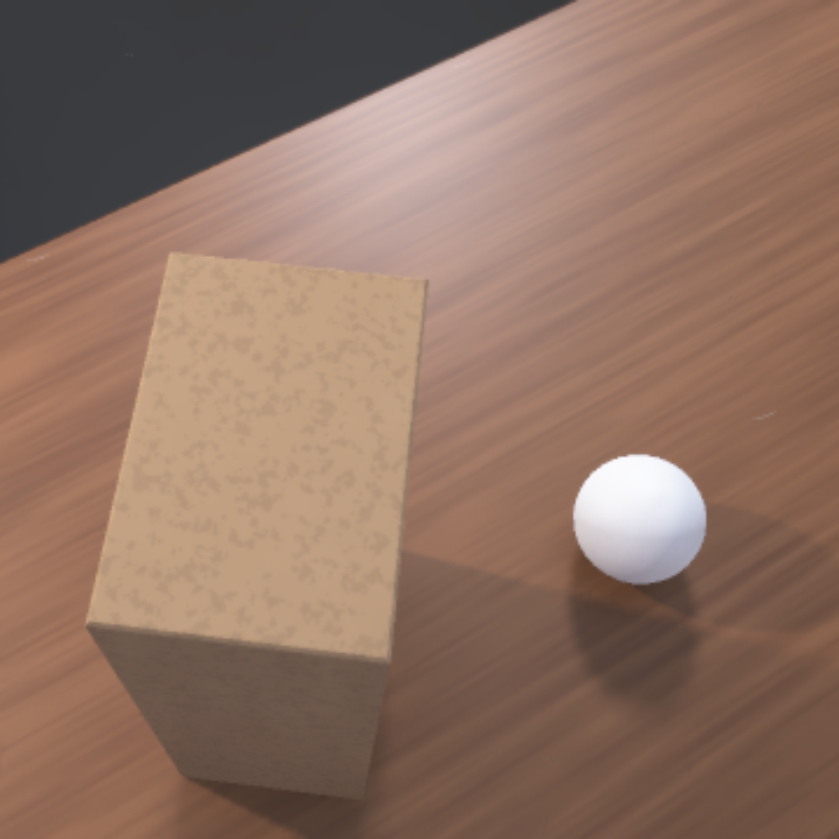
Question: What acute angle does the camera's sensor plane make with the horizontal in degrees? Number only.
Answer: 27

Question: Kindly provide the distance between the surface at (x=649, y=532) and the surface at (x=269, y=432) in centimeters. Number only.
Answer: 17.4

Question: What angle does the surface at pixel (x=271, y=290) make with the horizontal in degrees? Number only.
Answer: 0

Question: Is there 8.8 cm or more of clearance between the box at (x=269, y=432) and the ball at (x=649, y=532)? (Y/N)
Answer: N

